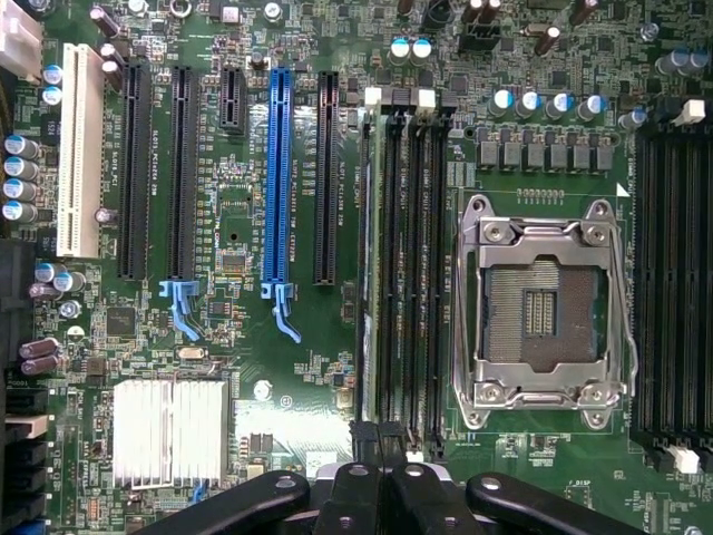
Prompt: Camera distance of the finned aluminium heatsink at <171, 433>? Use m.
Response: Approximately 0.182 m

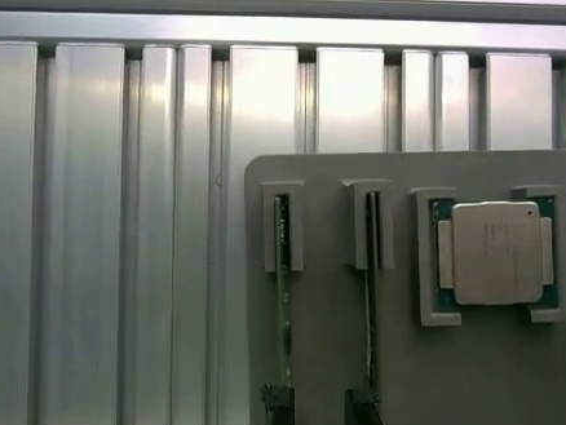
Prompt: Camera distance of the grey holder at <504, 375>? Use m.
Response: Approximately 0.222 m

